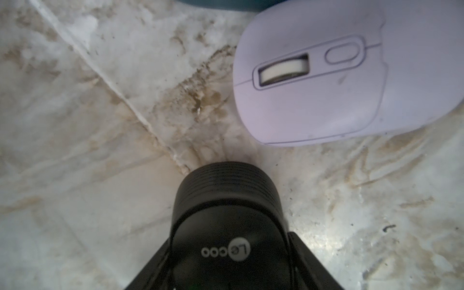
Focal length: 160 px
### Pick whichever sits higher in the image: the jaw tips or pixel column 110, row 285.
the jaw tips

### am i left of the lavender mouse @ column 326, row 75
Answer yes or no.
yes

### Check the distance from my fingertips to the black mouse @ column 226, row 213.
3.7 centimetres

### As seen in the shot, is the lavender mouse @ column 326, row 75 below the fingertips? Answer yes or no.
no

